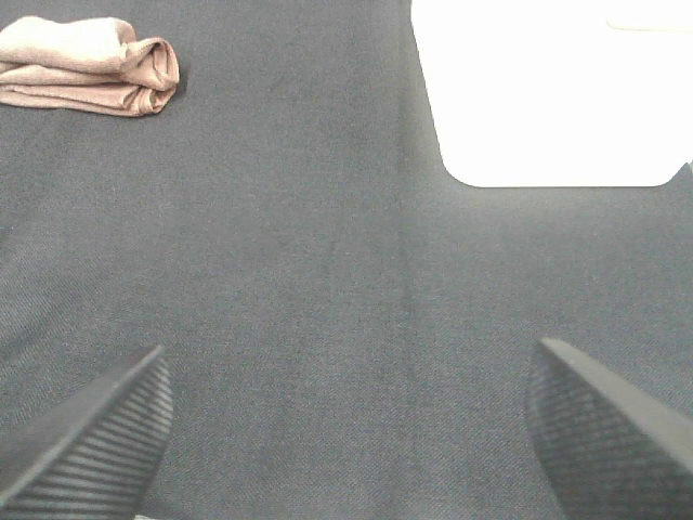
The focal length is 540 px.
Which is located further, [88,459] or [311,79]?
[311,79]

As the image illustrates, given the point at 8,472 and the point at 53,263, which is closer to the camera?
the point at 8,472

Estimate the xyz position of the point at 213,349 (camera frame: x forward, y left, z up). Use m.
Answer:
(0.380, 0.093, -0.076)

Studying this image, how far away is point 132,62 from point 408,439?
1.333 ft

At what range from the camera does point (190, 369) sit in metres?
0.37

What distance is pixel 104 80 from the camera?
0.52m

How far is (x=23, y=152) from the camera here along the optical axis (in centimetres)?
48.7

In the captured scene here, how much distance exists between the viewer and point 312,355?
0.38 m

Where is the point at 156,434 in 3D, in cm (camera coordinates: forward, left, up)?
(11.0, 3.8, -3.9)

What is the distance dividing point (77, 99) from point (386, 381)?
1.289ft

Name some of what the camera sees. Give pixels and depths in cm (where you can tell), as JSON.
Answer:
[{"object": "towel", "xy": [88, 65], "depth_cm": 49.4}, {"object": "white smooth-walled basket", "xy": [541, 91]}]

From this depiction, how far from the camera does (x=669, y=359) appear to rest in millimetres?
392

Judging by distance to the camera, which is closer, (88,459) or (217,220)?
(88,459)

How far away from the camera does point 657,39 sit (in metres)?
0.37

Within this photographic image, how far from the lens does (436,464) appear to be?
1.118ft

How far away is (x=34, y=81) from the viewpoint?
51.6cm

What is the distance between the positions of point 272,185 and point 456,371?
0.22 m

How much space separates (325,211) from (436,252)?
0.10m
